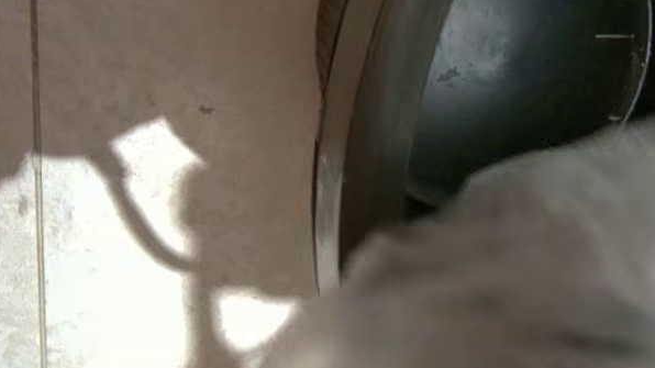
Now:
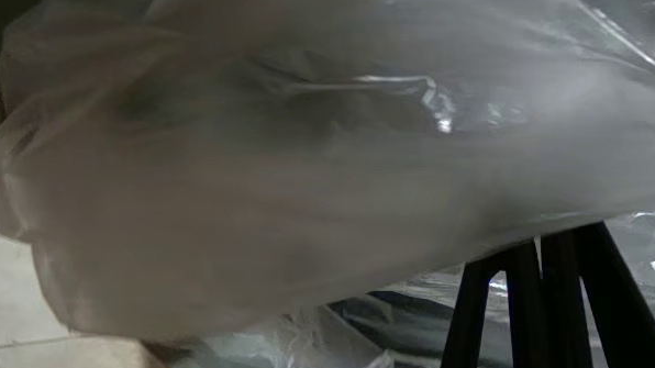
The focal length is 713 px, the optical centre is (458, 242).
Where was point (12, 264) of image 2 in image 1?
out of view
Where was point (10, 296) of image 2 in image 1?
out of view
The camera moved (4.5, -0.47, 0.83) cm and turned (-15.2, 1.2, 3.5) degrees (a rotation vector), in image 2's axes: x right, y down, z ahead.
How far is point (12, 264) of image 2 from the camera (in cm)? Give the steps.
In image 1: out of view, so can't triangulate
Depth by eye ~ 42.4 cm
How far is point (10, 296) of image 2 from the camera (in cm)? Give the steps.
In image 1: out of view, so can't triangulate
Depth by eye ~ 43.5 cm
